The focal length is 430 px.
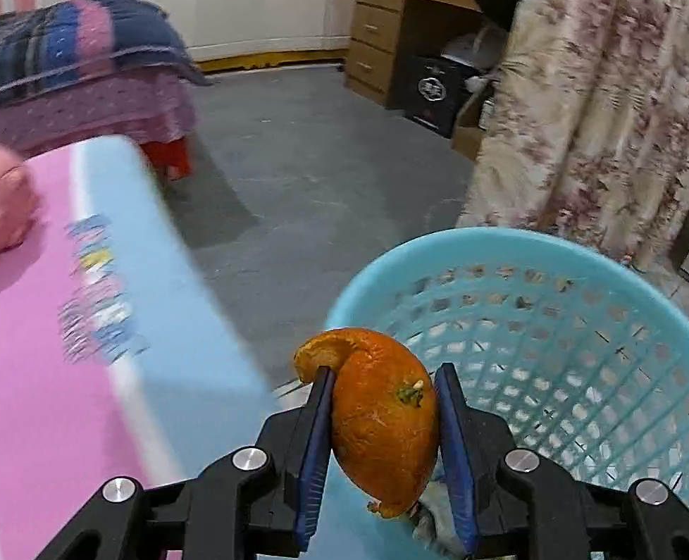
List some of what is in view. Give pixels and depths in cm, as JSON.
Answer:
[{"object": "orange peel", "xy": [385, 430], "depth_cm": 9.6}]

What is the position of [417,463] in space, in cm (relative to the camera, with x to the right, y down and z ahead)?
(1.7, 4.4, 9.7)

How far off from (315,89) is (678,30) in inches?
69.81

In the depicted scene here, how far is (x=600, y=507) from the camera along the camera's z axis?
62 millimetres

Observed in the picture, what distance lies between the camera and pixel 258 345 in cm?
85.5

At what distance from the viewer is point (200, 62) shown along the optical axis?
212.0 cm

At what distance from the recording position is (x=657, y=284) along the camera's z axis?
109.1 cm

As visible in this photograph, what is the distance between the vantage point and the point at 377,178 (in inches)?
54.95

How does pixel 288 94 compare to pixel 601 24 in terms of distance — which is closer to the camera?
pixel 601 24

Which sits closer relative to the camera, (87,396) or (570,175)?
(87,396)

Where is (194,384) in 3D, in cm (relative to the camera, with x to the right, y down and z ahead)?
(-7.3, 5.0, 19.9)

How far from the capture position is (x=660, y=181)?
32.91 inches

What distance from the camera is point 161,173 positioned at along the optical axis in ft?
3.46

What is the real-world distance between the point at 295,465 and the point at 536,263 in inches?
10.35

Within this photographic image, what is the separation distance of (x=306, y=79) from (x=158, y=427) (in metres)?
2.31

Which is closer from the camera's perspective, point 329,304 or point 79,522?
point 79,522

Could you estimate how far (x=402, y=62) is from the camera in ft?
5.81

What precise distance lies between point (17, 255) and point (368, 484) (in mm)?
289
